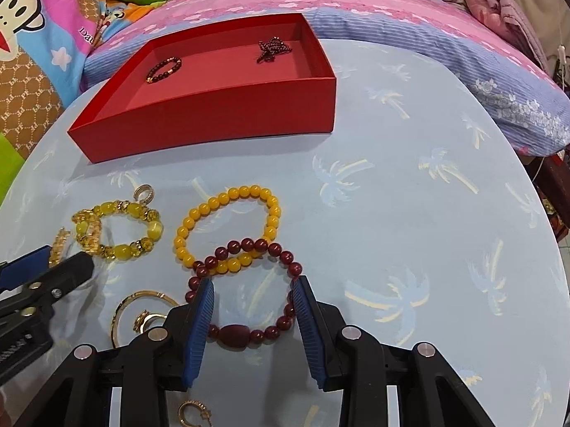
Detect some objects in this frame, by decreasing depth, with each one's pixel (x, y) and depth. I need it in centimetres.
gold bangle: [87, 221], 18.3 cm
yellow bead bracelet: [214, 203], 16.8 cm
red box: [220, 91], 16.2 cm
dark red bead bracelet: [236, 255], 14.9 cm
gold ring: [145, 318], 13.5 cm

